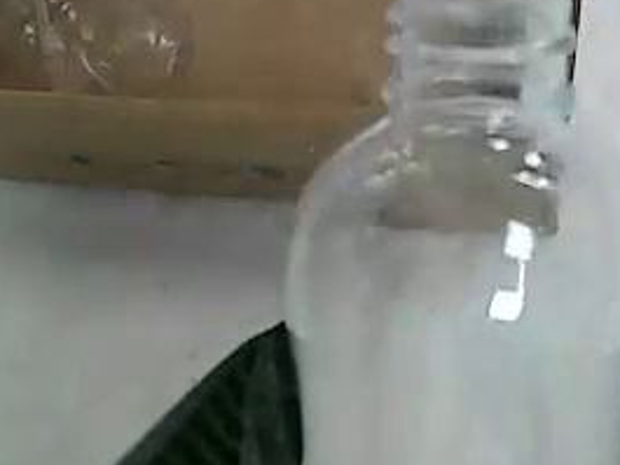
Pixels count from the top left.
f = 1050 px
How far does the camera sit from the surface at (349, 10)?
Approx. 27.4 centimeters
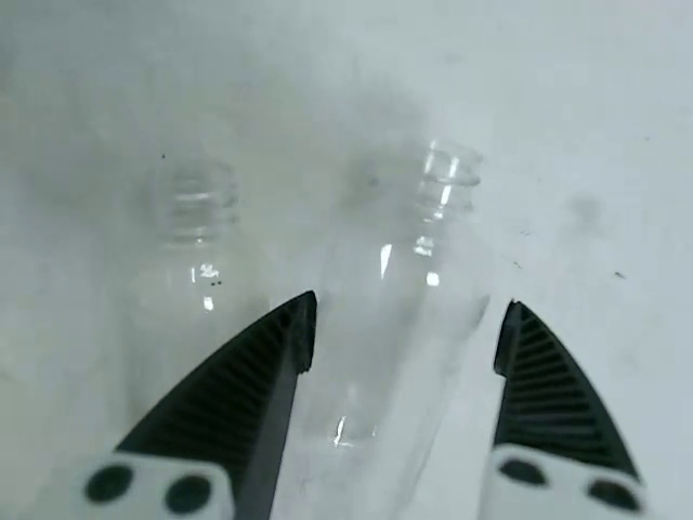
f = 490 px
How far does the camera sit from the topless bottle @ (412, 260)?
Approx. 14.4 centimeters
